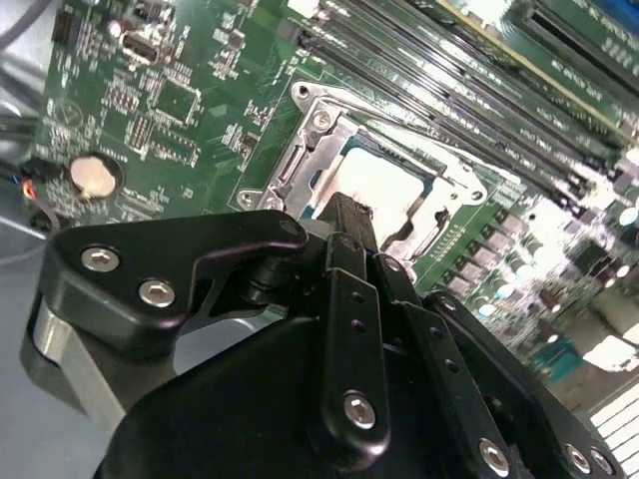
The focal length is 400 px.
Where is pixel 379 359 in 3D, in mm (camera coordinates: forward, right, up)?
(76, 12, -24)

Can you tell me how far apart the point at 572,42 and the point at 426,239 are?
3.88 inches

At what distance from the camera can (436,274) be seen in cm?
21.4

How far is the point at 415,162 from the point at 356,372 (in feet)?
0.42

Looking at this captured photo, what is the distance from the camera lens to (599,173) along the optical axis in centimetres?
17.1

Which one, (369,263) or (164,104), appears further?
(164,104)

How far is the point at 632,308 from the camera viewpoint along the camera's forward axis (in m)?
0.20

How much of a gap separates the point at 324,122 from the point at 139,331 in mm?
127

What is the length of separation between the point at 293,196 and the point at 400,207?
0.05 m

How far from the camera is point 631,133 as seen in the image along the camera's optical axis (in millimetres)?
174

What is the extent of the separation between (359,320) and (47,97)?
0.17 metres

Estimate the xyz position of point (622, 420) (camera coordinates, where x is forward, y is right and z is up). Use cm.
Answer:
(19.8, 15.4, -9.3)

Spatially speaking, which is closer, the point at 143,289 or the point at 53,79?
the point at 143,289

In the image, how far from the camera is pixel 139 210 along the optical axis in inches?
7.73

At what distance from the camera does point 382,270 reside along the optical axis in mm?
124

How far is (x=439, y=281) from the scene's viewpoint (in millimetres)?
214

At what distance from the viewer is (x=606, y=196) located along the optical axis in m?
0.17

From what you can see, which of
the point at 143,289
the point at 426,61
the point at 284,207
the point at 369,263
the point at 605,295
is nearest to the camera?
the point at 143,289

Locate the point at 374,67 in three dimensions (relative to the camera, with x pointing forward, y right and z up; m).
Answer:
(0.162, 0.023, 0.070)

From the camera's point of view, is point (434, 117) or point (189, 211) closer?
point (434, 117)

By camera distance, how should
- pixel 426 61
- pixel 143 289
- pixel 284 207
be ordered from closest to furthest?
pixel 143 289 < pixel 426 61 < pixel 284 207

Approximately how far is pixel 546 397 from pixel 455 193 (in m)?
0.11

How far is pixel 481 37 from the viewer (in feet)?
0.51
